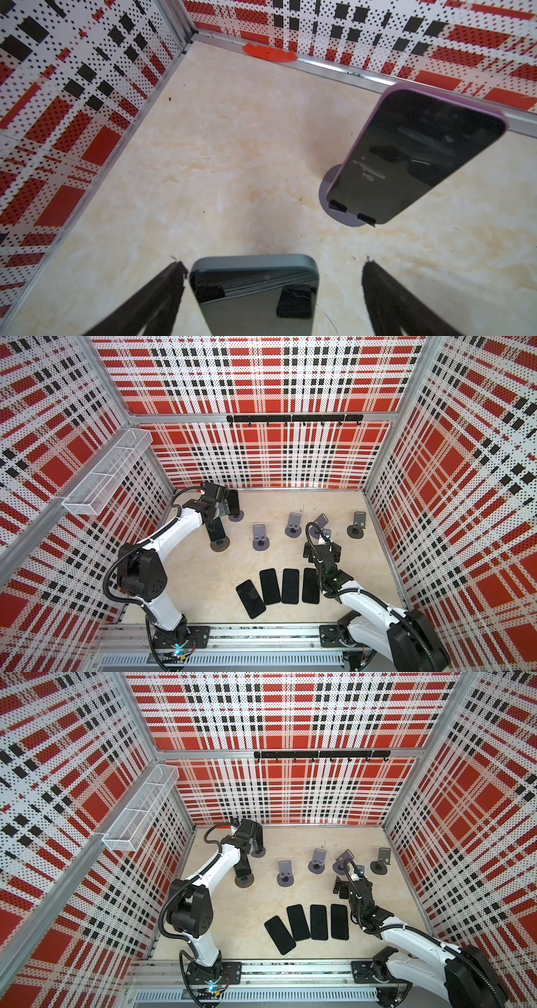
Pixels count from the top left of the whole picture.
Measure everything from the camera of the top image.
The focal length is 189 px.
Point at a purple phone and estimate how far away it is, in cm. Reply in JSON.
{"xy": [415, 157], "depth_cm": 14.3}
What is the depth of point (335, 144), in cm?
30.5
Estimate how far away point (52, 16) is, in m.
0.254
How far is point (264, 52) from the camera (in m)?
0.394
